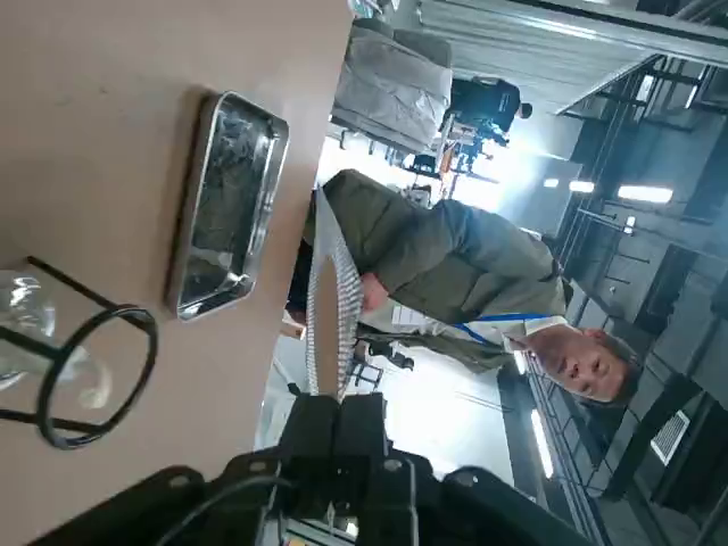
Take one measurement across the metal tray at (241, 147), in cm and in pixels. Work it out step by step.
Actual size ≈ 26.4 cm
Edges: (206, 312), (250, 102)
Size in the image = √((250 - 206)² + (312 - 102)²) = 215 px
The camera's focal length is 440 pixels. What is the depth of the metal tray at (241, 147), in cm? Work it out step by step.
Distance = focal length × actual size / size in the image = 440 × 26.4 / 215 = 54.0 cm
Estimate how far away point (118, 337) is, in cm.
43.3
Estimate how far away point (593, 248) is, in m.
6.376
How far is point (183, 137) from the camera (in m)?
0.439
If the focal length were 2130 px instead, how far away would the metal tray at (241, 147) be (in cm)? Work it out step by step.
Distance = focal length × actual size / size in the image = 2130 × 26.4 / 215 = 261.5 cm
